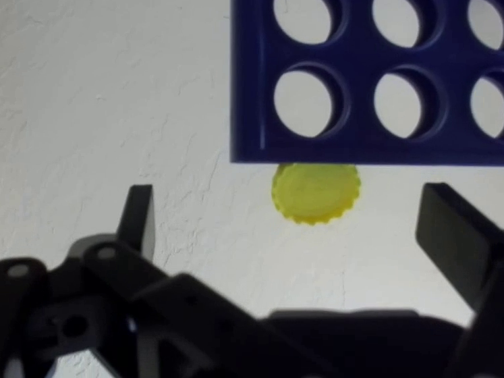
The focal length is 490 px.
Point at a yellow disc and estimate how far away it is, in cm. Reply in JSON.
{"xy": [314, 187], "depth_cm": 17.3}
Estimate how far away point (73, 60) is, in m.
0.286
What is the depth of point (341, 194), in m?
0.175
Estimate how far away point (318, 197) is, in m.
0.175
